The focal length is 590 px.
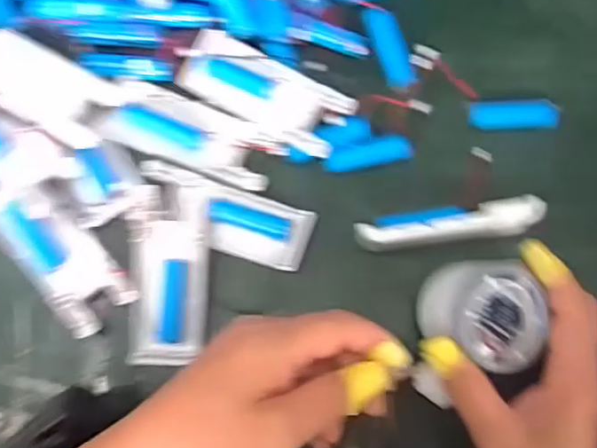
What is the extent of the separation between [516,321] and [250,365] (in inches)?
5.98

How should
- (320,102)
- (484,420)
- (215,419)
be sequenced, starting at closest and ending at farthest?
(215,419)
(484,420)
(320,102)

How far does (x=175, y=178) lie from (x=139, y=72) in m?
0.07

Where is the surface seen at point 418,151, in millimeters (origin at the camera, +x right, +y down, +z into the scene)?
(78, -46, 378)

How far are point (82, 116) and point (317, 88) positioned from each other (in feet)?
0.47

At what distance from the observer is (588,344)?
0.970 feet

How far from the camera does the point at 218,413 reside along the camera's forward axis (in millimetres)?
253

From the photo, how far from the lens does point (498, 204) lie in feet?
1.09

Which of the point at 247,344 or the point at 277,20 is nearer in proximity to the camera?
the point at 247,344

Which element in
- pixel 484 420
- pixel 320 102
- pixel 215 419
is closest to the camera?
pixel 215 419

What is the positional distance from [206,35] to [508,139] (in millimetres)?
204

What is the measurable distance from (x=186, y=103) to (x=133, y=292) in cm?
12.3

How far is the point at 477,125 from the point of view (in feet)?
1.24

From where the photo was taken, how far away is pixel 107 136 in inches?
15.19

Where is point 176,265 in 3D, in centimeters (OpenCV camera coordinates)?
(-7.2, 2.6, 36.6)

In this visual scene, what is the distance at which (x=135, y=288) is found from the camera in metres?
0.37

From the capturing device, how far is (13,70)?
389 mm

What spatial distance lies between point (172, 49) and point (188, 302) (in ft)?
0.52

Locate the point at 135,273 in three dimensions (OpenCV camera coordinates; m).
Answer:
(-0.096, 0.031, 0.368)

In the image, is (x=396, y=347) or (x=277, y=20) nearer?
(x=396, y=347)

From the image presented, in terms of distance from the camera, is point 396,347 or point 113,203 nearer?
point 396,347

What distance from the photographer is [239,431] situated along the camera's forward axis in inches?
9.79

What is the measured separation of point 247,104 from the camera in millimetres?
383
